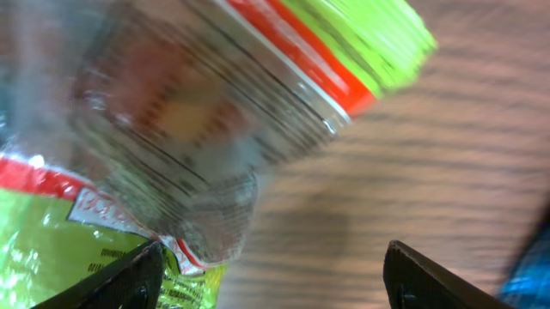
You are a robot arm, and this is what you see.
the pale green packet near [67, 233] L/R: left
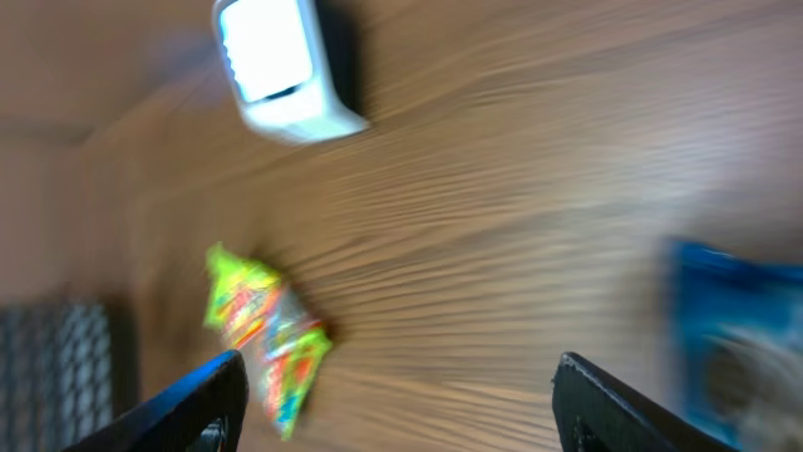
the boxy white plastic scanner L/R: left
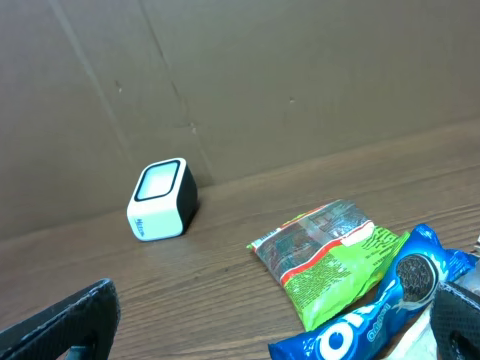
the packet near [328, 253] L/R: right
